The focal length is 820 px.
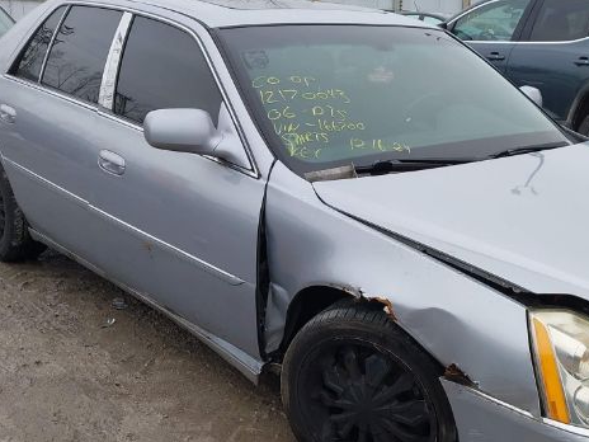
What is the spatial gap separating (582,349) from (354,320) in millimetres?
758

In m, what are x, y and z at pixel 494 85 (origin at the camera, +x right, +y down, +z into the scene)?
(0.95, -0.64, 3.88)

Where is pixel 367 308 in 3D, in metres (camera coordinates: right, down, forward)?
(0.24, 0.28, 2.65)

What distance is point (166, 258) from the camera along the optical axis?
343cm

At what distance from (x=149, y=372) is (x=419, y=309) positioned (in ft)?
5.68

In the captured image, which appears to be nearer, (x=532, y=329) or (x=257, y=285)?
(x=532, y=329)

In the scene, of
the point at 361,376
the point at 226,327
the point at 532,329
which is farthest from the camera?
the point at 226,327

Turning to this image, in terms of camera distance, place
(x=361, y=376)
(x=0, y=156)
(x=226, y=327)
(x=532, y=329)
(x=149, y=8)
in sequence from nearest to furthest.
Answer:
(x=532, y=329) < (x=361, y=376) < (x=226, y=327) < (x=149, y=8) < (x=0, y=156)

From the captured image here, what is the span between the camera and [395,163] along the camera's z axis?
119 inches

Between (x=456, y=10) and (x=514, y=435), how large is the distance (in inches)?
1232

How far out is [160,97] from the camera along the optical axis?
11.8ft

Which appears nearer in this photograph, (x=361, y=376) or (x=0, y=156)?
(x=361, y=376)

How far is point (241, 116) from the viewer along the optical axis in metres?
3.15

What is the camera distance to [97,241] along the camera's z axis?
3933mm

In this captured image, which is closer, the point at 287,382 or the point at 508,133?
the point at 287,382

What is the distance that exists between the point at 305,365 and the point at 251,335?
322mm

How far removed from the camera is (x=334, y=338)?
8.88 ft

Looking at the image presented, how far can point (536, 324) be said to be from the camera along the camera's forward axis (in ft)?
7.21

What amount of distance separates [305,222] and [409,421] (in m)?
0.75

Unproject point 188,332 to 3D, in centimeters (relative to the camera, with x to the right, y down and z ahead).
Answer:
(-48, 51, 380)

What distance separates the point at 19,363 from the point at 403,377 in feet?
6.68

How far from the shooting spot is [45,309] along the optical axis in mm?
4472

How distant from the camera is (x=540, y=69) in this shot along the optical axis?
24.9ft
